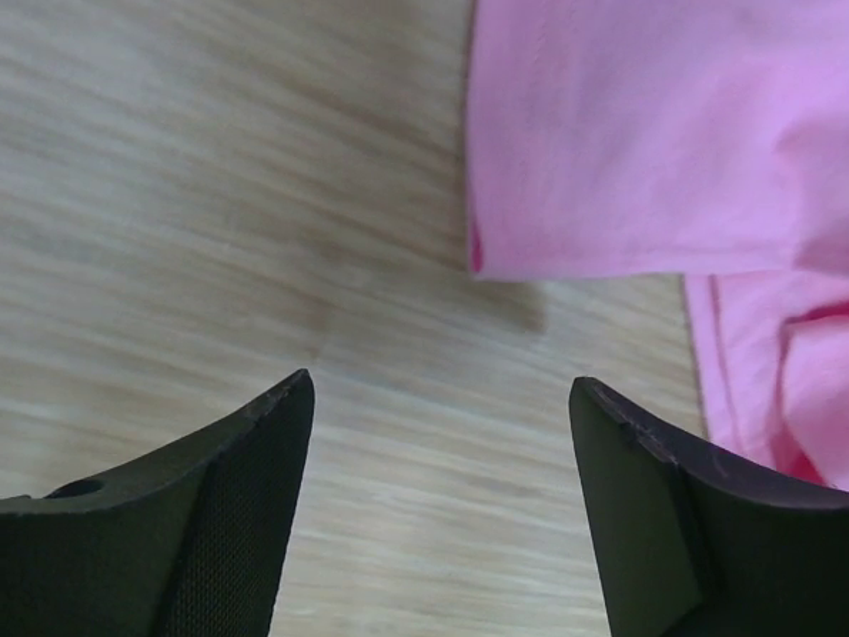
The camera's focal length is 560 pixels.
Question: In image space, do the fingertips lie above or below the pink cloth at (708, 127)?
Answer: Below.

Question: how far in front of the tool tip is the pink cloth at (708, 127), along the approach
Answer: Around 4.6 centimetres.

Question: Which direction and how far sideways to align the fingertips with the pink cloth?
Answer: Right by 6.8 centimetres.

